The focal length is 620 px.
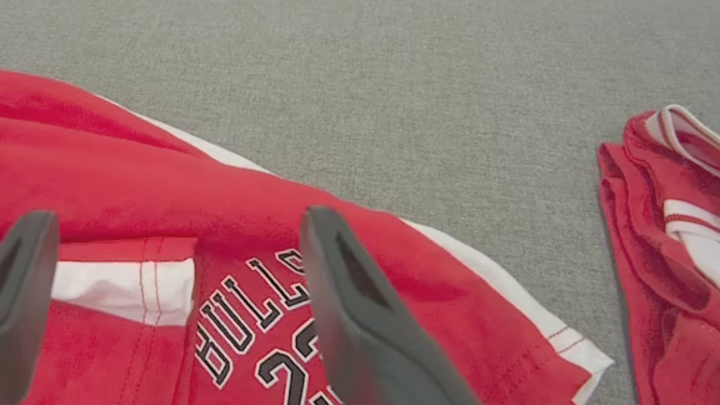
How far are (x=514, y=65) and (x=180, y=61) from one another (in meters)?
0.18

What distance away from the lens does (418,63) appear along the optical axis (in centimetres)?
34.5

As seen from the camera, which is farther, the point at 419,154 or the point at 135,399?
the point at 419,154

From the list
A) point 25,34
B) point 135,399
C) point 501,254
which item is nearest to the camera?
point 135,399

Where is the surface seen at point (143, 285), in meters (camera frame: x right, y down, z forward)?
(-0.073, 0.028, 0.196)

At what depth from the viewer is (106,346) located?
198 millimetres

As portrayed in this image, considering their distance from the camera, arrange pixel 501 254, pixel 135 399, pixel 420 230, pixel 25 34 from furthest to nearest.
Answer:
pixel 25 34
pixel 501 254
pixel 420 230
pixel 135 399

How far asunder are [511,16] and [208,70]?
18.9cm

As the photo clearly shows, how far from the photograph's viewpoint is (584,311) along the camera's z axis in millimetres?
252

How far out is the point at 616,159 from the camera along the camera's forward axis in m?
0.30

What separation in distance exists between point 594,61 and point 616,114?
0.156ft

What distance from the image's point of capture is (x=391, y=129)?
0.30 meters

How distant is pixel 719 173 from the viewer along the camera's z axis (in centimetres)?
28.0

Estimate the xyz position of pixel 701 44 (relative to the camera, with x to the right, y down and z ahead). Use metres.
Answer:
(0.190, -0.090, 0.400)

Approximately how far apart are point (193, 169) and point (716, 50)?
319mm

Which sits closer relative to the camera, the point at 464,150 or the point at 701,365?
the point at 701,365

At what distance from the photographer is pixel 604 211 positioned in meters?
0.28

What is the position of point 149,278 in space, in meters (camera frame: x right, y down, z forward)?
(-0.070, 0.026, 0.196)

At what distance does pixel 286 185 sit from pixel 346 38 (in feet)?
0.52

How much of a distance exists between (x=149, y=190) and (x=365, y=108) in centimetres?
13.6

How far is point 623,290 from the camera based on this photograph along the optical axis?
25.4 centimetres

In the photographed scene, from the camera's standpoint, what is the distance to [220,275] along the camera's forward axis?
22.3cm

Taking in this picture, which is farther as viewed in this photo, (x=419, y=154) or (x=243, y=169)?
(x=419, y=154)
